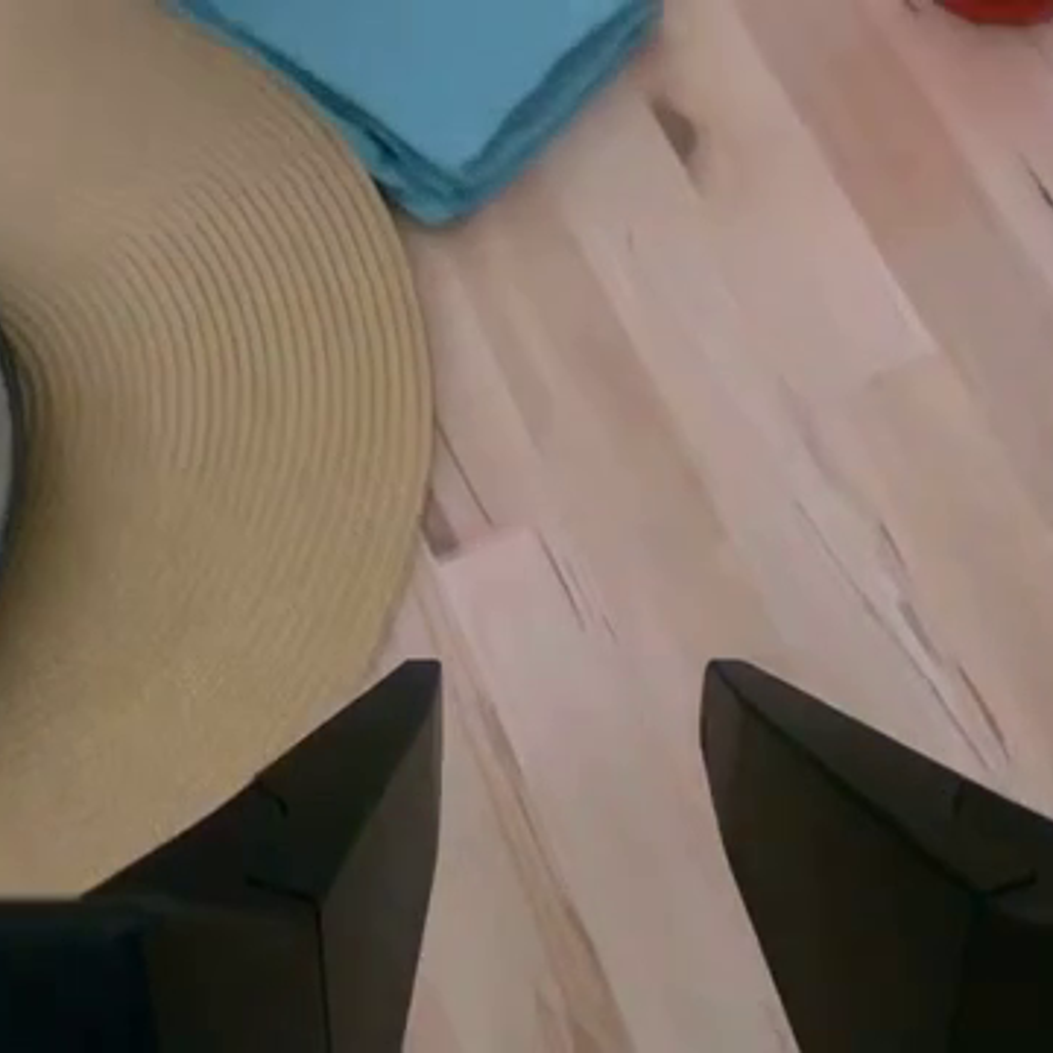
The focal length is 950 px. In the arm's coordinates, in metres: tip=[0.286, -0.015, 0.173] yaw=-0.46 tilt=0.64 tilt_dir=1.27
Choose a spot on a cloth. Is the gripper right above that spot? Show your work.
Cloth: pixel (448, 83)
Spot straight below the gripper: (589, 757)
Error right in the picture ~ -0.043 m
Error up in the picture ~ 0.232 m
Picture right, in the arm's axes = (cos(yaw), sin(yaw)) = (cos(-0.46), sin(-0.46)) = (0.896, -0.444)
Picture up, in the arm's axes = (-sin(yaw), cos(yaw)) = (0.444, 0.896)
Move = error right * picture right + error up * picture up = -0.043 * (0.896, -0.444) + 0.232 * (0.444, 0.896) = (0.064, 0.227) m
New position = tip + move = (0.286, -0.015) + (0.064, 0.227) = (0.350, 0.212) m
Distance to move = sqrt(0.064**2 + 0.227**2) = 0.236 m
Lined up (within 0.02 m)? 0.236 >= 0.02, so no
